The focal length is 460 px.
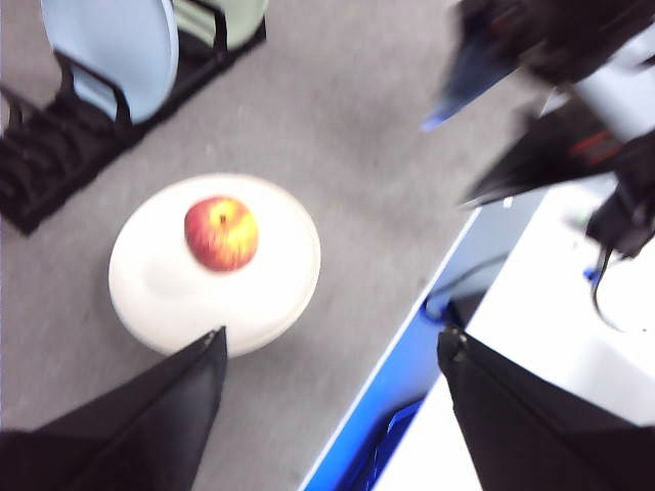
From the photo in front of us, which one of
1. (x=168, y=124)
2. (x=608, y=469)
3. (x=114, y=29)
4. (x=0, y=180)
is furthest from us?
(x=168, y=124)

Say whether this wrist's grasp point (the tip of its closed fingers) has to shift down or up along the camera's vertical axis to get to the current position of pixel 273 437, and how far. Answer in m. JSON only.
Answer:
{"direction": "down", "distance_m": 0.139}

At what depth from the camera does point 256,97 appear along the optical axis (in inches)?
23.54

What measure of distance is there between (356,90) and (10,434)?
1.986ft

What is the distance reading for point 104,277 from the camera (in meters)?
0.469

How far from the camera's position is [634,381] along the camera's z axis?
44.2 cm

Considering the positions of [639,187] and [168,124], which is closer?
[639,187]

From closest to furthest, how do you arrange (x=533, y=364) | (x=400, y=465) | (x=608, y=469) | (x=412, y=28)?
1. (x=608, y=469)
2. (x=400, y=465)
3. (x=533, y=364)
4. (x=412, y=28)

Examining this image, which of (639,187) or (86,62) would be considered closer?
(639,187)

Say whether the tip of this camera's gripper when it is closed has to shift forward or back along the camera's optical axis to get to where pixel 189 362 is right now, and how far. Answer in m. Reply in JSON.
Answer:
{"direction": "back", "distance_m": 0.027}

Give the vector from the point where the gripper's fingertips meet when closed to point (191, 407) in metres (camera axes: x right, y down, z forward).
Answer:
(-0.032, 0.009, -0.028)

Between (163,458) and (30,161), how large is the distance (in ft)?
1.667

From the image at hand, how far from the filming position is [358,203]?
0.528 metres

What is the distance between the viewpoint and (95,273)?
0.471 meters

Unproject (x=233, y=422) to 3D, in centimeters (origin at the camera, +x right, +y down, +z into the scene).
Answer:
(-8.9, 15.5, 40.9)

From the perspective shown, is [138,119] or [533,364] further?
[138,119]

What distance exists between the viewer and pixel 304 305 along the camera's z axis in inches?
17.61

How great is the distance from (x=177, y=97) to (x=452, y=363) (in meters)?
0.547

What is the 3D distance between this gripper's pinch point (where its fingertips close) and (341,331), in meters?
0.326

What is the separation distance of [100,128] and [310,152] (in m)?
0.241

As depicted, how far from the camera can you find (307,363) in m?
0.437

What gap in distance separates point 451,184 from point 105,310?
1.296 feet

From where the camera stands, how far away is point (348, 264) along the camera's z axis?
1.607 ft

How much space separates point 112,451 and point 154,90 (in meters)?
0.516

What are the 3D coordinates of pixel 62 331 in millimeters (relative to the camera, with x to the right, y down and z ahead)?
(-257, 81, 441)

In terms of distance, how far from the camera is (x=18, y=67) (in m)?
0.608

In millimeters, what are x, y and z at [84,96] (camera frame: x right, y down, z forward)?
(-294, -176, 549)
